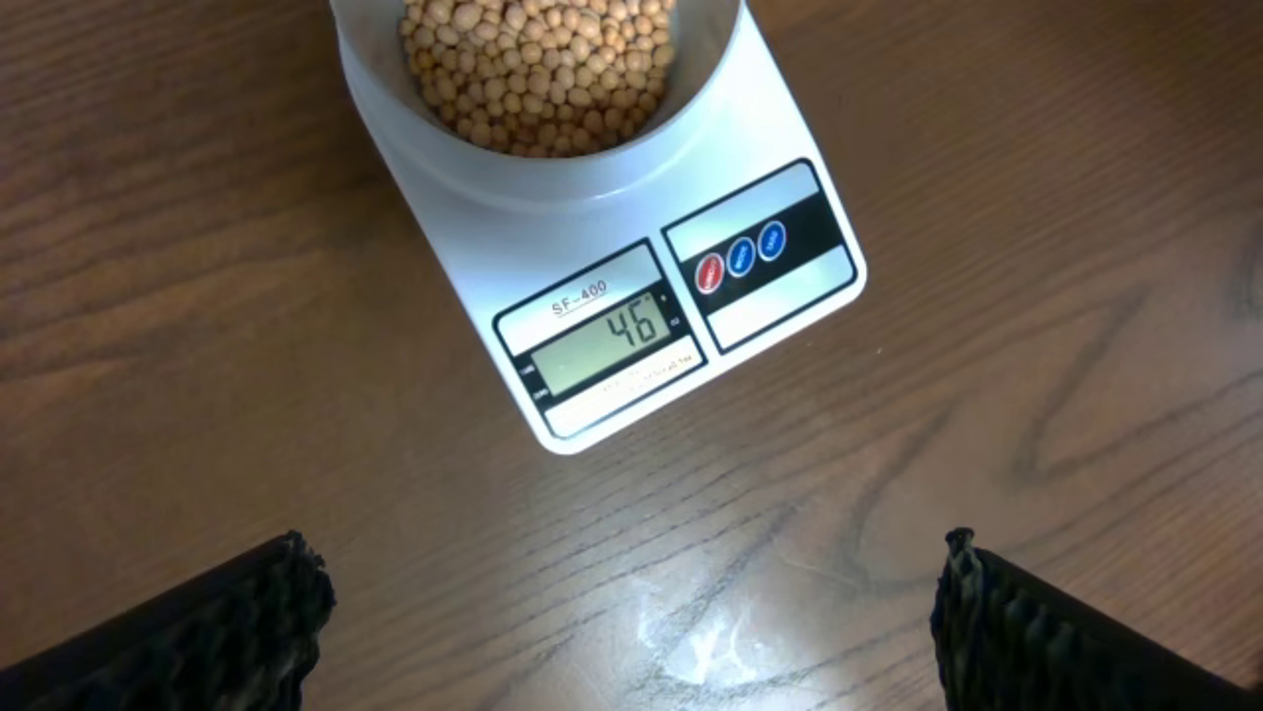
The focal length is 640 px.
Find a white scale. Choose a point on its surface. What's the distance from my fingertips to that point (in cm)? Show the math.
Where the fingertips would meet: pixel (630, 583), depth ≈ 9.5 cm
White scale: pixel (646, 257), depth ≈ 24.7 cm
Ahead = object depth − fingertip depth = 24.7 − 9.5 = 15.2 cm
Right of the fingertips ≈ 0.4 cm
Down from the fingertips ≈ -7.2 cm
Total distance = √(ahead² + right² + down²) = √(15.2² + 0.4² + (-7.2)²) = 16.8 cm
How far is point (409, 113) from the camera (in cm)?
17.4
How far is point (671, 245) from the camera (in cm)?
24.8
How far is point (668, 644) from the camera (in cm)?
26.9
